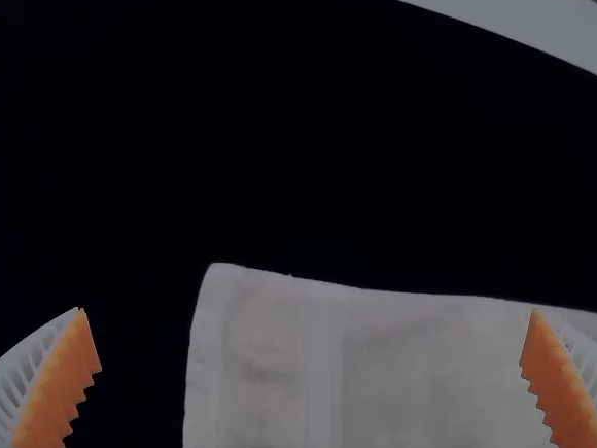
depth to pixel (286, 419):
30.3 cm
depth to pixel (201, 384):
30.2 cm
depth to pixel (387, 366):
33.6 cm
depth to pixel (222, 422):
29.3 cm
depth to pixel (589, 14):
75.3 cm
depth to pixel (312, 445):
29.8 cm
